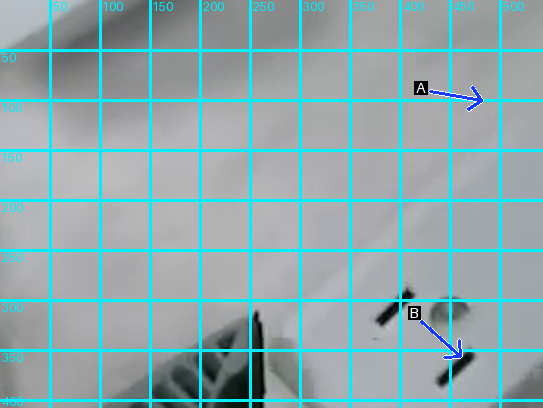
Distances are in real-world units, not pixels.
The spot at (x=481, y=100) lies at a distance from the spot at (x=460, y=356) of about 3.7 cm.
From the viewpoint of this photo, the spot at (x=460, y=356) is 12.2 cm away.
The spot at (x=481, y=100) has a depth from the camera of 12.8 cm.
